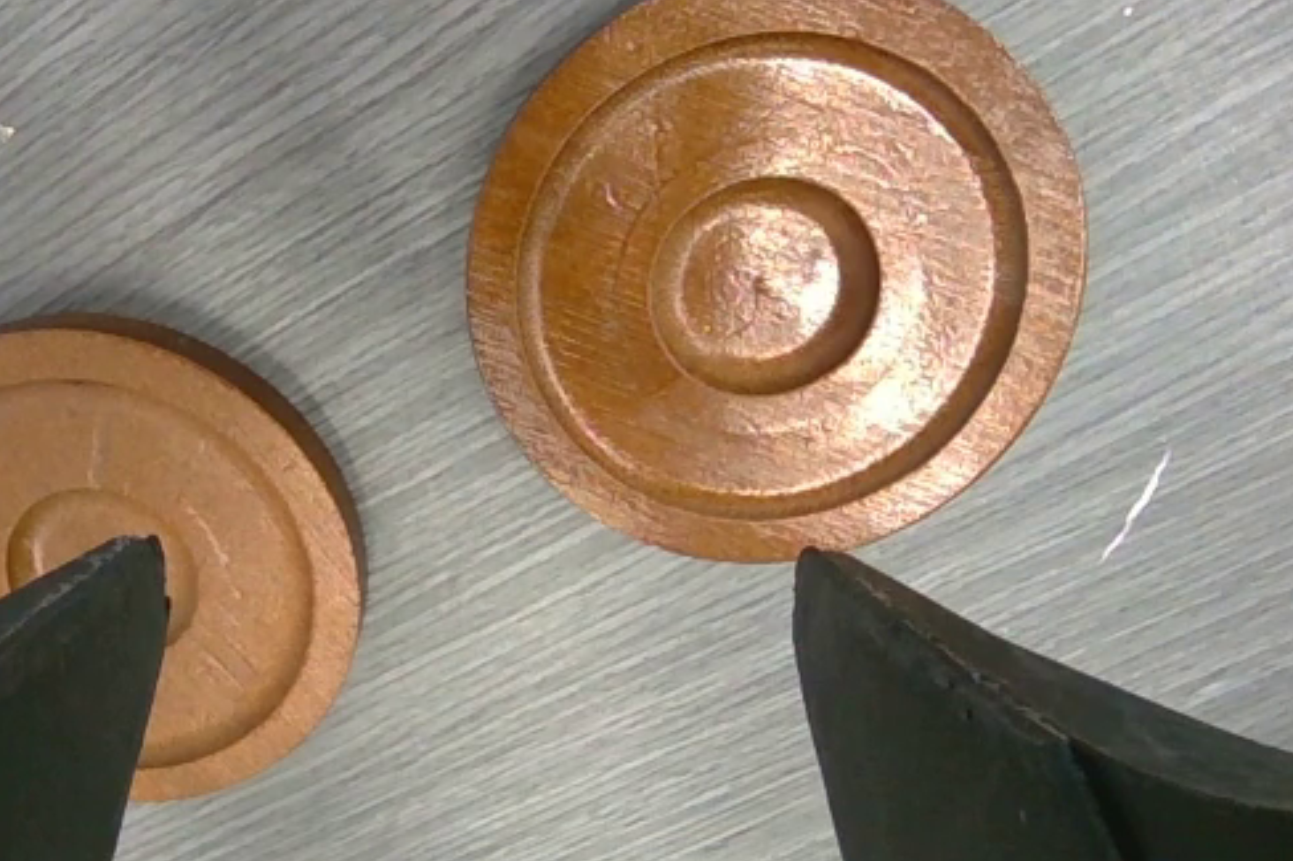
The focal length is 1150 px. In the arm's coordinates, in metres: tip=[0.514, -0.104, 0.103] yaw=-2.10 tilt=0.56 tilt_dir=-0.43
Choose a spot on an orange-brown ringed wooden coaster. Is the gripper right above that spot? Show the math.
Orange-brown ringed wooden coaster: at (780, 226)
Going straight down, the gripper lands at: (504, 407)
Gap right in the image: about 0.049 m
Gap up in the image: about 0.035 m
Image right, in the arm's axes = (cos(yaw), sin(yaw)) = (cos(-2.10), sin(-2.10)) = (-0.505, -0.863)
Image up, in the arm's axes = (-sin(yaw), cos(yaw)) = (0.863, -0.505)
Move = gap right * image right + gap up * image up = 0.049 * (-0.505, -0.863) + 0.035 * (0.863, -0.505) = (0.005, -0.060) m
New position = tip + move = (0.514, -0.104) + (0.005, -0.060) = (0.519, -0.164) m
Length of the move = sqrt(0.005^2 + (-0.060)^2) = 0.060 m
Lined up (within 0.02 m)? 0.060 >= 0.02, so no
